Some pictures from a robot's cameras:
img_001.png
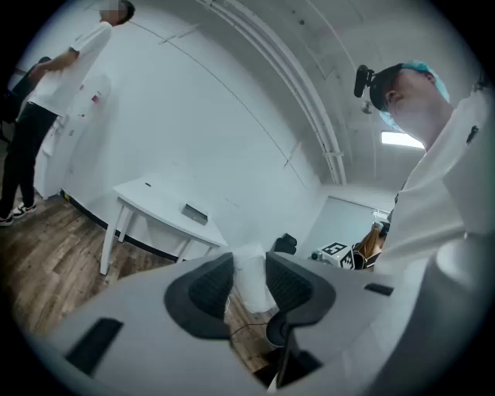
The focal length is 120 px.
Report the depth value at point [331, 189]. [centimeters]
The depth is 219.1 cm.
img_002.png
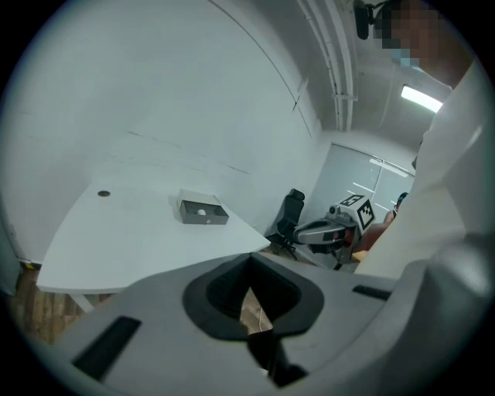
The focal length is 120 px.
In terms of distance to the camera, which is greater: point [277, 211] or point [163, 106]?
I think point [277, 211].
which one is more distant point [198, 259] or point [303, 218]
Point [303, 218], it's more distant.
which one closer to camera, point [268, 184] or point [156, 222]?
Point [156, 222], I think.
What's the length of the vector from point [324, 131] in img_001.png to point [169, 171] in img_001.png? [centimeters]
It comes to 202.1 cm.
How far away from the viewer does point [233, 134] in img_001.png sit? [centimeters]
Depth: 118.1 cm.
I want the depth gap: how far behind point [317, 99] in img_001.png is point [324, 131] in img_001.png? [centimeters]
Close to 39.9 cm.
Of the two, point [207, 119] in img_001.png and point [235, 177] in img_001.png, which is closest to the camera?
Point [207, 119] in img_001.png is nearer the lens.
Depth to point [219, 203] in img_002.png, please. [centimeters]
About 68.7 cm.
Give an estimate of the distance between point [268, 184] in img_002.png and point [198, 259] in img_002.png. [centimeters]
Close to 119.7 cm.
